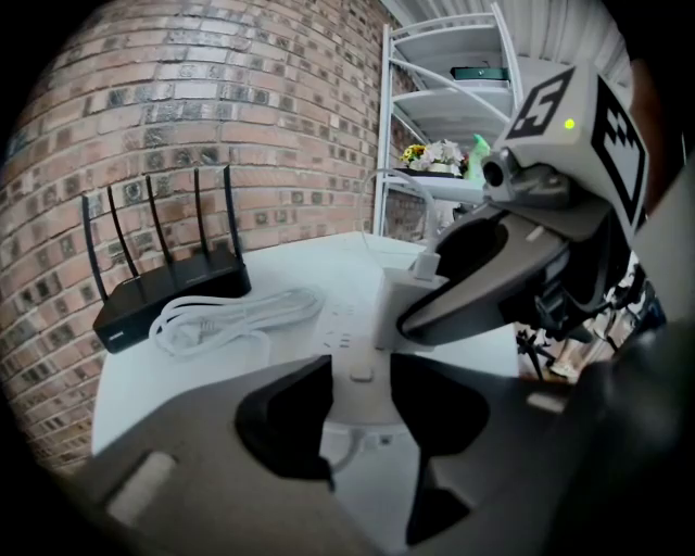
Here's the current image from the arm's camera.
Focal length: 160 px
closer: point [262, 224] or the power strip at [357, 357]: The power strip at [357, 357]
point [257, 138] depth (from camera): 32.6 cm
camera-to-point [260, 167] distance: 36.6 cm
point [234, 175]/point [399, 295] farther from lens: Point [234, 175]
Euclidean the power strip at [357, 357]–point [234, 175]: 49.1 cm
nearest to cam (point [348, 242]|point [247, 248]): Point [247, 248]
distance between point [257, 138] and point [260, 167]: 8.4 cm
